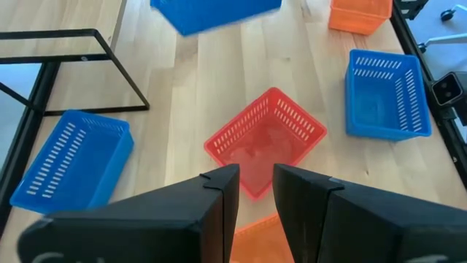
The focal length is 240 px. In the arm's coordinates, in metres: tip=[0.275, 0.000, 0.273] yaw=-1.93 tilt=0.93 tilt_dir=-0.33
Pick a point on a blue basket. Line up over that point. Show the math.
Blue basket: at (70, 179)
Where the gripper would land: (251, 251)
Error right in the image ≈ -0.293 m
Error up in the image ≈ 0.105 m
Image right, in the arm's axes = (cos(yaw), sin(yaw)) = (cos(-1.93), sin(-1.93)) = (-0.352, -0.936)
Image up, in the arm's axes = (-sin(yaw), cos(yaw)) = (0.936, -0.352)
Move = error right * image right + error up * image up = -0.293 * (-0.352, -0.936) + 0.105 * (0.936, -0.352) = (0.201, 0.237) m
Target = tip + move = (0.275, 0.000) + (0.201, 0.237) = (0.476, 0.237) m
Distance to move = sqrt(0.201^2 + 0.237^2) = 0.311 m
Lined up before moving (within 0.02 m)? 0.311 >= 0.02, so no
